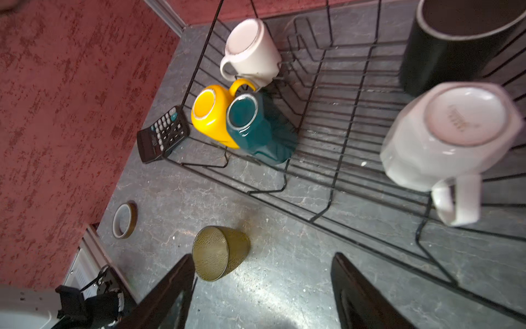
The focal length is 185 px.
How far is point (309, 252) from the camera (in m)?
0.289
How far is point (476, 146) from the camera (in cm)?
13.2
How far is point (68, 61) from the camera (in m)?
0.495
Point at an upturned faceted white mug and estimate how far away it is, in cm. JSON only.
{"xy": [438, 136], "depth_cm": 14.2}
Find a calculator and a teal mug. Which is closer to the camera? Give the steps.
Calculator: at (163, 134), depth ≈ 51.4 cm
Teal mug: at (259, 128), depth ≈ 23.2 cm
Depths: 23.2 < 51.4
Answer: teal mug
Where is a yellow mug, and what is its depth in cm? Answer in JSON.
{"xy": [211, 114], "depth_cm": 28.8}
